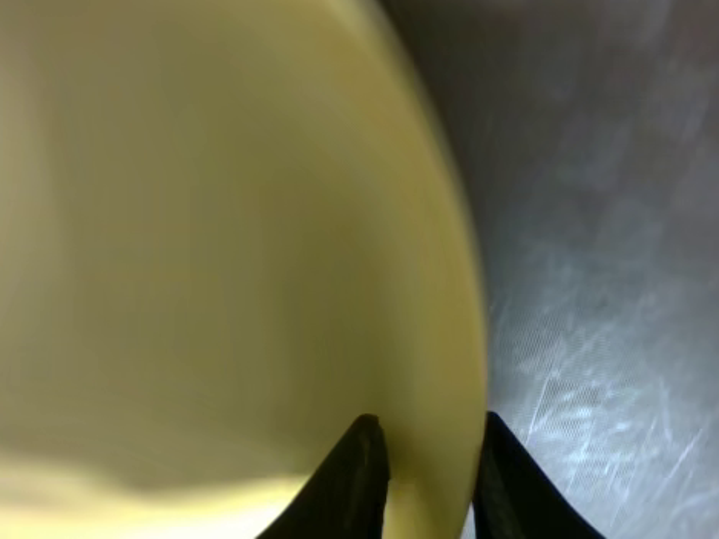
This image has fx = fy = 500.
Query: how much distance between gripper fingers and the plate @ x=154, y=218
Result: ~6.2 cm
